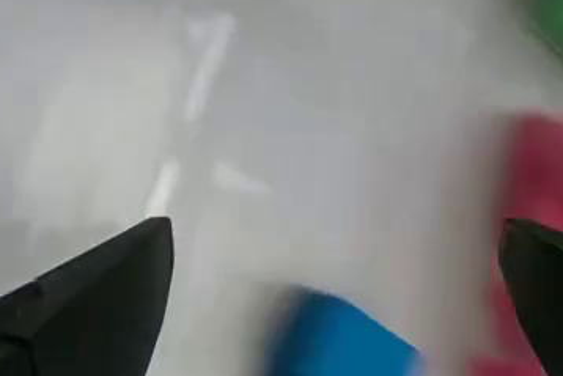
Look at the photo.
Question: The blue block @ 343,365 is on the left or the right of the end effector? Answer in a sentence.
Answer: To reach the blue block @ 343,365, the hand has to go right.

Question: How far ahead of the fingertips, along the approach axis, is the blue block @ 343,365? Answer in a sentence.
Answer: In the pointing direction, the distance still to close between the jaws and the blue block @ 343,365 is 3.2 inches.

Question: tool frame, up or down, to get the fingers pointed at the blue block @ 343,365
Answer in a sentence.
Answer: To aim directly at the blue block @ 343,365, the end effector must shift, in its own frame, down.

